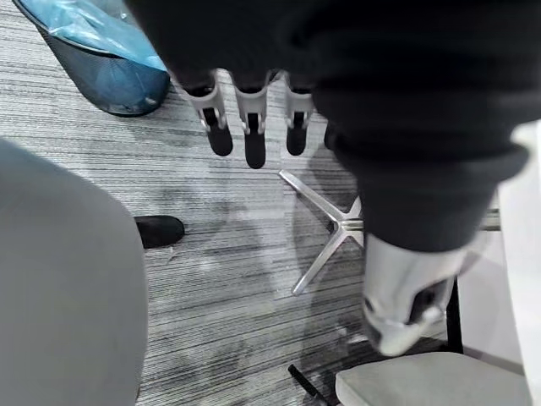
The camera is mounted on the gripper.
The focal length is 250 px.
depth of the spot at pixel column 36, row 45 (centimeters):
47.4
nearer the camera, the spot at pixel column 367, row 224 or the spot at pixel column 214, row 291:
spot at pixel column 367, row 224
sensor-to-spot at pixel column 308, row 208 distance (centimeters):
70.3
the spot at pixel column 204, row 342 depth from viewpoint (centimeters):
56.2
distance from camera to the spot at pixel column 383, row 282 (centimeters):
6.7
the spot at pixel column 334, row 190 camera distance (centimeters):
74.4
